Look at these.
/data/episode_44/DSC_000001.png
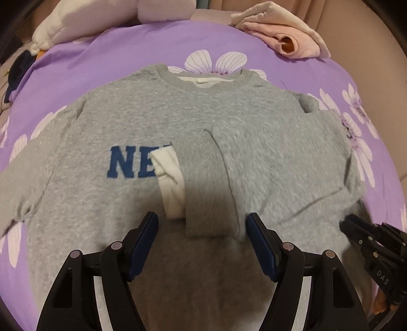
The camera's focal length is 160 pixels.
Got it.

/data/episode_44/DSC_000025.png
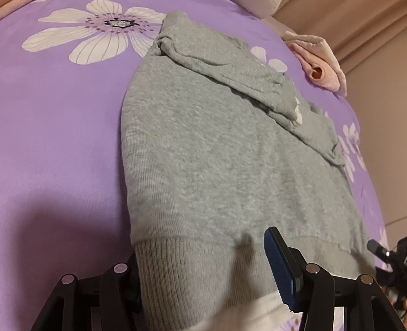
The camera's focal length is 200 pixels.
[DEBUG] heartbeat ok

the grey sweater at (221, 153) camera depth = 166 mm
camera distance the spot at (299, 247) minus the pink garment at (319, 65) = -352 mm
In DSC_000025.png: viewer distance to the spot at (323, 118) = 411 mm
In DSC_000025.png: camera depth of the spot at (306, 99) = 467 mm
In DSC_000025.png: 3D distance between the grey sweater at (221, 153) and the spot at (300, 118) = 209 mm
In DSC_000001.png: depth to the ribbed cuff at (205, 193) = 117 mm
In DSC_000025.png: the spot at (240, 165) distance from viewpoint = 172 mm
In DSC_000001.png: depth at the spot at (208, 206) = 113 mm
